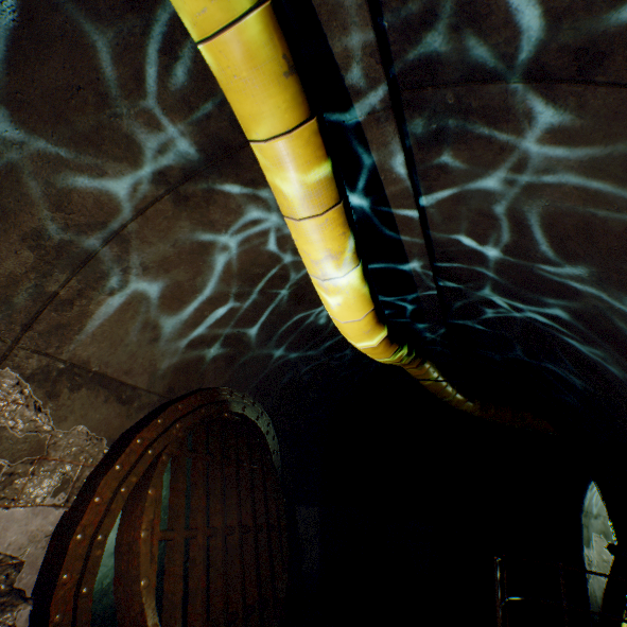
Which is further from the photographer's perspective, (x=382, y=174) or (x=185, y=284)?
(x=185, y=284)

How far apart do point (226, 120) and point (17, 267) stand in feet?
5.68

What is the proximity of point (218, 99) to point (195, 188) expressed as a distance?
2.26 ft

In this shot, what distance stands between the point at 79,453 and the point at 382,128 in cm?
342

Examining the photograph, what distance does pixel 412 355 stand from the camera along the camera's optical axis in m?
4.24

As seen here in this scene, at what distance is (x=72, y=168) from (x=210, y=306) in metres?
1.63

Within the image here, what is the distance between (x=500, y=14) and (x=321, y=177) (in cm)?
104

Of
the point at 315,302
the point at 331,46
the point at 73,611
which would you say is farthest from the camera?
the point at 315,302

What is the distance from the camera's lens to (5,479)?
2.48m

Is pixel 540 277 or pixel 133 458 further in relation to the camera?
pixel 133 458

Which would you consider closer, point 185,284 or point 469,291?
point 185,284

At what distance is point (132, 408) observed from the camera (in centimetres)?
328

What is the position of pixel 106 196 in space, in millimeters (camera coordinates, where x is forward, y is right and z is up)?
(2444, -1474, 834)

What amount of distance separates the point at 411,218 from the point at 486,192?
0.57 metres

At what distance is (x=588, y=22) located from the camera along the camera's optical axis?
1.29m

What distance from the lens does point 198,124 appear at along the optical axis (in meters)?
2.30

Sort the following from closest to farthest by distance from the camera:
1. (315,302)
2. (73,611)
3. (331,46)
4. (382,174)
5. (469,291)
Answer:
1. (331,46)
2. (382,174)
3. (73,611)
4. (469,291)
5. (315,302)

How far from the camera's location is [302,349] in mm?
4839

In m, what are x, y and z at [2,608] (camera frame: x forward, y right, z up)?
(2.47, -2.18, -2.07)

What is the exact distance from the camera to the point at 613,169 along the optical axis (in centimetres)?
164

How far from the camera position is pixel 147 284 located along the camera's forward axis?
3.00 meters

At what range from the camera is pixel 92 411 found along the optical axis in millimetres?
2976

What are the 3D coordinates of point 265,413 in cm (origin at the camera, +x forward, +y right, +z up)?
(493, -68, -143)
